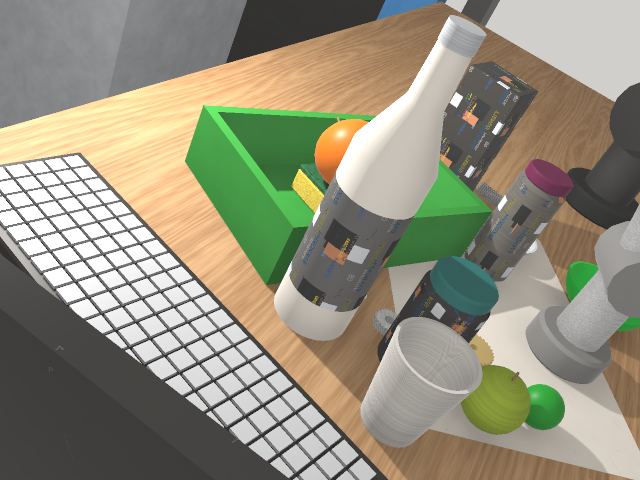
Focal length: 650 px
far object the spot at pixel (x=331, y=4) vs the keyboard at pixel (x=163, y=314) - The spot at pixel (x=331, y=4).
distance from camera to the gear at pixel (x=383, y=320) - 25.7 inches.
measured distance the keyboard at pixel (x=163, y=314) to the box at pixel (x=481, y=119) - 18.9 inches.
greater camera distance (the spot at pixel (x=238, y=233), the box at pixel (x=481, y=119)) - The box at pixel (x=481, y=119).
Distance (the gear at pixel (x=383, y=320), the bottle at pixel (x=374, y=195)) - 7.2 inches.
